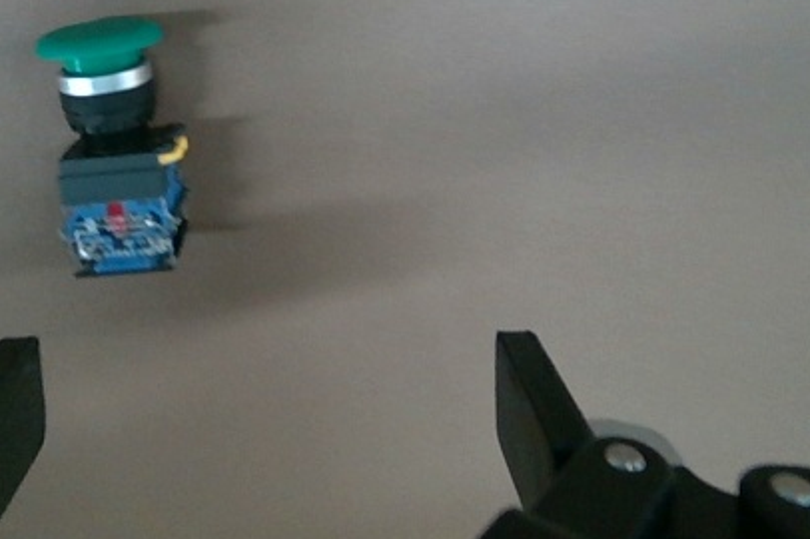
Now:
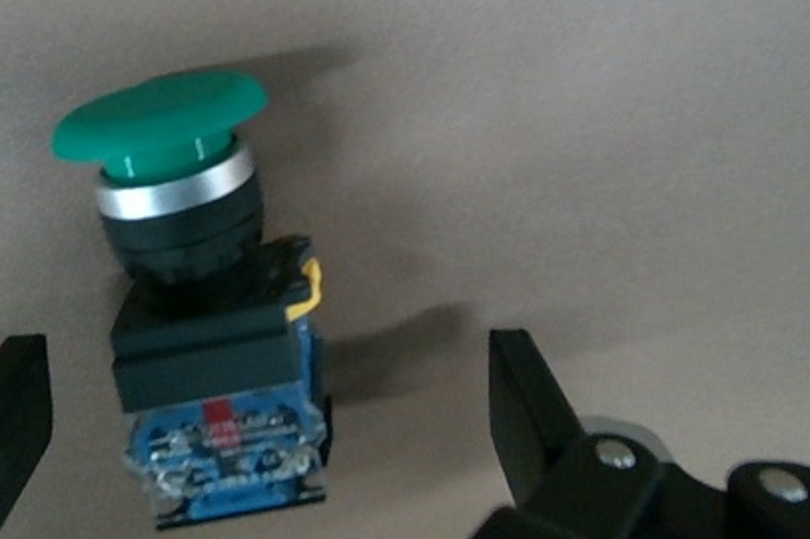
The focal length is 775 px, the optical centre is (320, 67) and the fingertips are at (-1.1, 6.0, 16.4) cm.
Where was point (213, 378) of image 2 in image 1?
[115, 190]
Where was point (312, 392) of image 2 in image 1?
[172, 208]
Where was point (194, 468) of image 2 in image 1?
[99, 242]
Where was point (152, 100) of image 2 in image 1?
[94, 30]
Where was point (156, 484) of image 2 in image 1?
[77, 250]
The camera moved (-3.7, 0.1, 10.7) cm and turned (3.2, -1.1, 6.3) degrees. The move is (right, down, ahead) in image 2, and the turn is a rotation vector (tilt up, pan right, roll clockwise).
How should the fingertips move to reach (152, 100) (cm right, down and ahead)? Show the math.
In image 1: (94, 30)
Lens distortion: small
With the camera's turn undone = (94, 30) rotated by (-3.2, 1.1, -6.3) degrees = (110, 97)
Disparity in x = 110 - 152 = -42 px
Pixels from centre = 110 - 320 = -210 px
Depth = (focal length * move right - pixels from centre * move ahead) / disparity = (775 * (-3.7) - (-210) * 10.7) / (-42) = (-2867.5 - (-2247)) / (-42) = -620.5 / (-42) = 14.8 cm
Right of the camera = (x - centre x) * depth / focal length = (152 - 320) * 14.8 / 775 = -3.2 cm
Down from the camera = (y - centre y) * depth / focal length = (100 - 67) * 14.8 / 775 = 0.6 cm
Offset = (right, down, depth) - fingertips = (-3.2, 0.6, 14.8) - (-1.1, 6.0, 16.4) = (-2.1, -5.4, -1.6) cm
Would closing now pinch that exact spot? no
